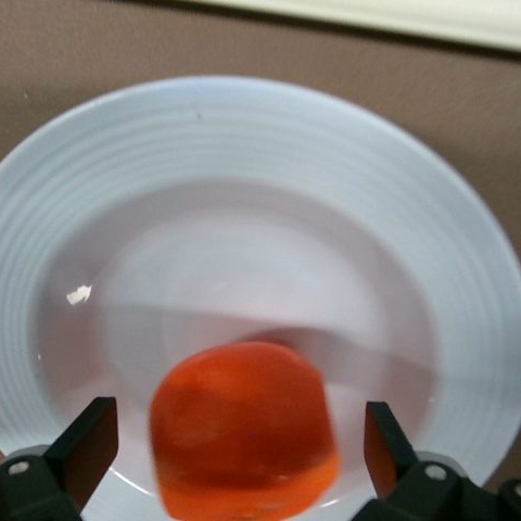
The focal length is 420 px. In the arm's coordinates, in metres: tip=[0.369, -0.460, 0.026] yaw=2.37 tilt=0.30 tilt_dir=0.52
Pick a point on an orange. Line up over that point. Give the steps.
Orange: at (243, 429)
Going straight down, the gripper lands at: (241, 424)
Error right in the image ≈ 0.005 m
Error up in the image ≈ 0.019 m
Image right, in the arm's axes = (cos(yaw), sin(yaw)) = (cos(2.37), sin(2.37)) = (-0.717, 0.697)
Image up, in the arm's axes = (-sin(yaw), cos(yaw)) = (-0.697, -0.717)
Move = error right × image right + error up × image up = 0.005 × (-0.717, 0.697) + 0.019 × (-0.697, -0.717) = (-0.017, -0.010) m
Goal = tip + move = (0.369, -0.460) + (-0.017, -0.010) = (0.352, -0.470) m
Length of the move = √((-0.017)² + (-0.010)²) = 0.01972 m
Already lined up (within 0.02 m)? 0.01972 < 0.02, so yes
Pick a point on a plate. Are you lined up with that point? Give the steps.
Plate: at (243, 121)
Going straight down, the gripper lands at: (241, 424)
Error right in the image ≈ 0.006 m
Error up in the image ≈ 0.112 m
Image right, in the arm's axes = (cos(yaw), sin(yaw)) = (cos(2.37), sin(2.37)) = (-0.717, 0.697)
Image up, in the arm's axes = (-sin(yaw), cos(yaw)) = (-0.697, -0.717)
Move = error right × image right + error up × image up = 0.006 × (-0.717, 0.697) + 0.112 × (-0.697, -0.717) = (-0.082, -0.076) m
Goal = tip + move = (0.369, -0.460) + (-0.082, -0.076) = (0.287, -0.536) m
Length of the move = √((-0.082)² + (-0.076)²) = 0.112 m
Lined up (within 0.02 m)? 0.112 ≥ 0.02, so no
